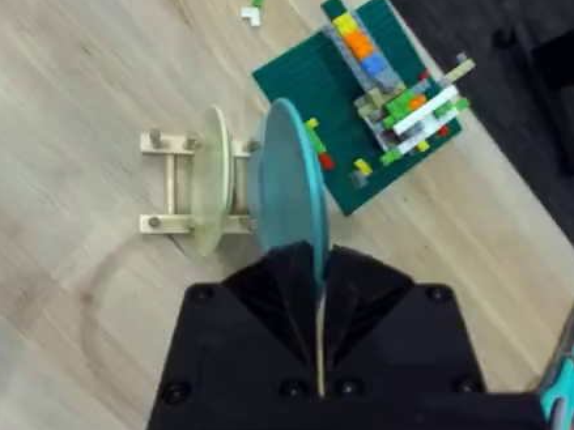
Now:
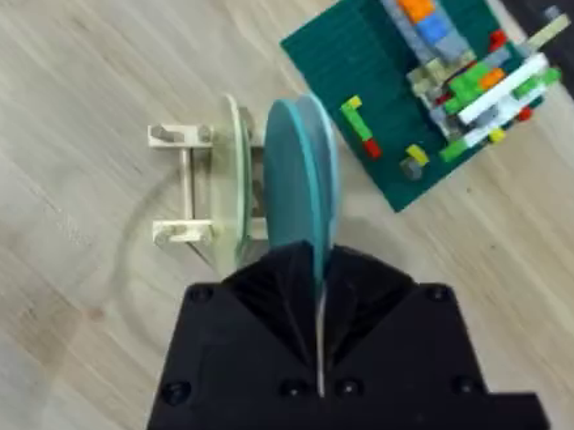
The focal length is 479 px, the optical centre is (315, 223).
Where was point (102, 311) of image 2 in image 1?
[90, 296]
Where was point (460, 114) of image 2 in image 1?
[394, 127]
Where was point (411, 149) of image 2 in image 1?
[357, 162]
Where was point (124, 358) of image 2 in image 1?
[108, 339]
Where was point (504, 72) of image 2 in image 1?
[426, 97]
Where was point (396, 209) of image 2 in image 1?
[346, 213]
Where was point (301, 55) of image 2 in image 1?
[268, 84]
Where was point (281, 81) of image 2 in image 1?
[252, 104]
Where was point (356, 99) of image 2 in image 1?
[313, 121]
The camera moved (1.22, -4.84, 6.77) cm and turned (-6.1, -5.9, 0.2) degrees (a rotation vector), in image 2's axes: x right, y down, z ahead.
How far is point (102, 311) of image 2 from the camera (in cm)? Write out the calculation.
Same point in image 1: (90, 296)
Lens distortion: small
Without the rotation = (90, 296) rotated by (6.1, 5.9, -0.2) degrees = (150, 243)
Shift in y = 243 - 311 = -68 px
Pixels from centre = 243 - 223 = 20 px
Depth = (focal length * move down - pixels from centre * move ahead) / shift = (479 * (-4.84) - 20 * 6.77) / (-68) = (-2318.36 - 135.4) / (-68) = -2453.76 / (-68) = 36.1 cm
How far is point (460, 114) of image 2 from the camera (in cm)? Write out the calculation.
Same point in image 1: (394, 127)
Lens distortion: small
Without the rotation = (394, 127) rotated by (6.1, 5.9, -0.2) degrees = (448, 69)
Shift in y = 69 - 114 = -45 px
Pixels from centre = 69 - 223 = -154 px
Depth = (focal length * move down - pixels from centre * move ahead) / shift = (479 * (-4.84) - (-154) * 6.77) / (-45) = (-2318.36 - (-1042.58)) / (-45) = -1275.78 / (-45) = 28.4 cm
